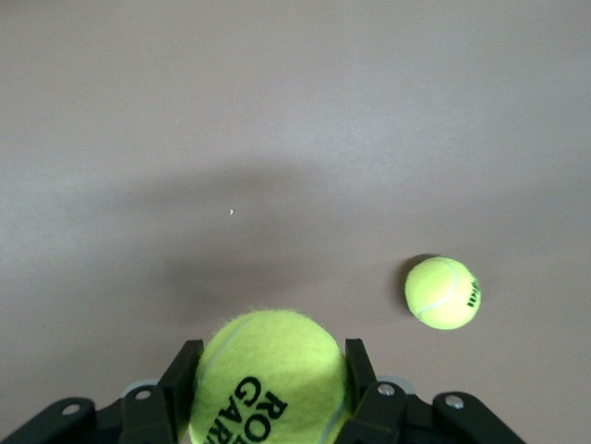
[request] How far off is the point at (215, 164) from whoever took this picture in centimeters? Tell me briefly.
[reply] It's roughly 35.3 cm from the lens.
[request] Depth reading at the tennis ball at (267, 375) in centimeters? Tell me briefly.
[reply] Approximately 12.0 cm.
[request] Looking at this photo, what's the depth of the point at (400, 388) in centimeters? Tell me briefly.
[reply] It's 11.3 cm away.
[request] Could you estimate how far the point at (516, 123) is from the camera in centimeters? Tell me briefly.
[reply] Depth: 35.2 cm.
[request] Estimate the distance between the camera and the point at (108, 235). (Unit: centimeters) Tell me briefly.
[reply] Estimated at 36.3 cm.
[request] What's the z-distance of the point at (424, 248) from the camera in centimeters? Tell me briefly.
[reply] That's 37.0 cm.
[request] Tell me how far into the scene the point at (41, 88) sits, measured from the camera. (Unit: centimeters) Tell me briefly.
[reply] Maybe 34.0 cm.
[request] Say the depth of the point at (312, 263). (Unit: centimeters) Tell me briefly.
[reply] Around 37.0 cm.
